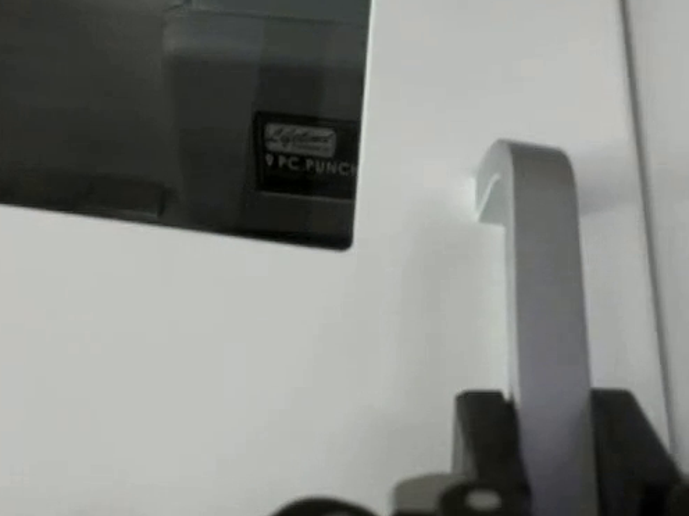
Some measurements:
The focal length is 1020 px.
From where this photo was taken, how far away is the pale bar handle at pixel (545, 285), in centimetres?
18.2 cm
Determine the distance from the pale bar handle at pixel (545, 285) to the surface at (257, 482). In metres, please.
0.063 m
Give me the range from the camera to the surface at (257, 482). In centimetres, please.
18.3 cm
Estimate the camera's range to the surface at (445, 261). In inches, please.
8.5 in
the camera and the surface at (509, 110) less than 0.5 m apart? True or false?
true
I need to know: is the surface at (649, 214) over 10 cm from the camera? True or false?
true
